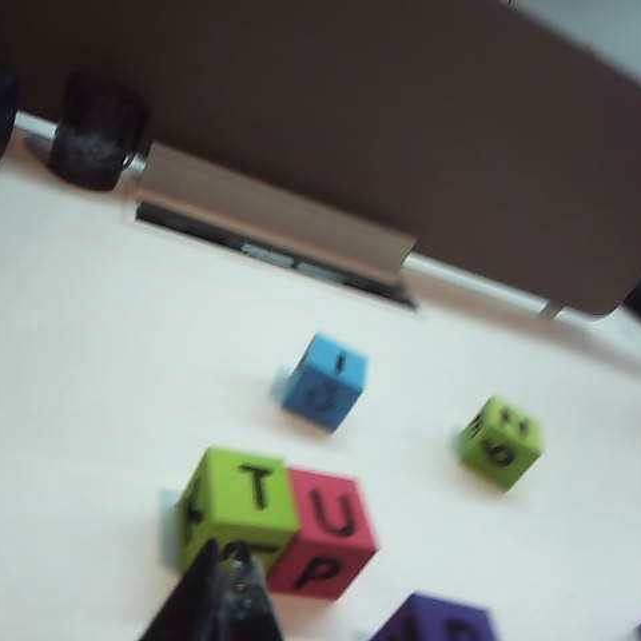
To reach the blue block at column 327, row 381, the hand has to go right.
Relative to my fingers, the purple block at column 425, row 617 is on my right.
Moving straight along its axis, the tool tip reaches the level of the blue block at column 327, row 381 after 0.327 meters.
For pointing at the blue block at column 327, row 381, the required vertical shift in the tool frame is down.
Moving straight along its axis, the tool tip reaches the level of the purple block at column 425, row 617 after 0.140 meters.
